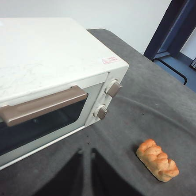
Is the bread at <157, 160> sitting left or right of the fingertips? Right
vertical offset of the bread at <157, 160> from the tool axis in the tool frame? 21.5 cm down
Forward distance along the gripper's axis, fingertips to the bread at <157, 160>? 29.7 cm
